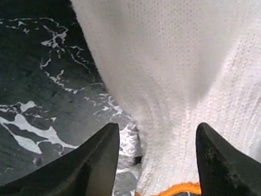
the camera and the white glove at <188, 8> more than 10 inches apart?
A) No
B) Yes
A
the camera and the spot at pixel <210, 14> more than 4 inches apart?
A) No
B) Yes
B
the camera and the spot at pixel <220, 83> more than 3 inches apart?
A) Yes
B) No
A
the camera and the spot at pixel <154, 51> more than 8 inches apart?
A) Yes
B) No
B
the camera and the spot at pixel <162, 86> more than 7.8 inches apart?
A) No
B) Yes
A
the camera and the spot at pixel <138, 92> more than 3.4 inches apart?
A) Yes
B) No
A
